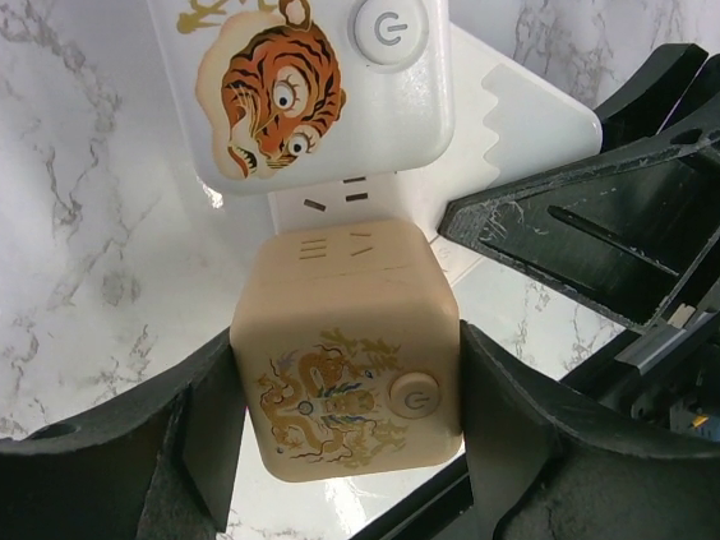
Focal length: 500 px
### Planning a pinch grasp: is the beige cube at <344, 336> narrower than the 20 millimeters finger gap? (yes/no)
No

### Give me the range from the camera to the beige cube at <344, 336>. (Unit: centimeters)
11.8 centimeters

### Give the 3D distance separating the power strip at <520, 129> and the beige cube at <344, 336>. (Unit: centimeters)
9.6 centimeters

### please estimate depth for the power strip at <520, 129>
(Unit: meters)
0.164 meters

